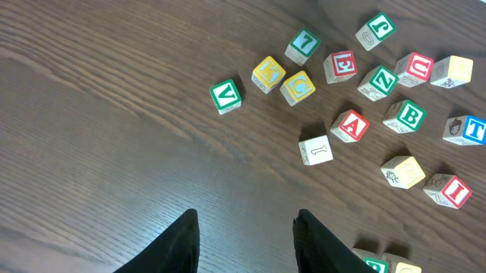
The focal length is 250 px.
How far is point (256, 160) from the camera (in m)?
0.320
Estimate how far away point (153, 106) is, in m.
0.321
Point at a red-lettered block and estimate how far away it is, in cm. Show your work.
Position in the image: (350, 126)
Edge pixels: (341, 138), (359, 114)
Span in pixels = sqrt((359 - 341)^2 + (138 - 114)^2) = 30 px
Real span: about 3.7 cm
Distance = focal length * real span / span in pixels = 250 * 3.7 / 30 = 30.8 cm
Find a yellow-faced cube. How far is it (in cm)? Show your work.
Position in the image: (269, 72)
Edge pixels: (258, 65), (276, 83)
Span in pixels = sqrt((276 - 258)^2 + (83 - 65)^2) = 25 px
Real span: about 3.1 cm
Distance = focal length * real span / span in pixels = 250 * 3.1 / 25 = 31.0 cm
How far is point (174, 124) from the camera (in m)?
0.320
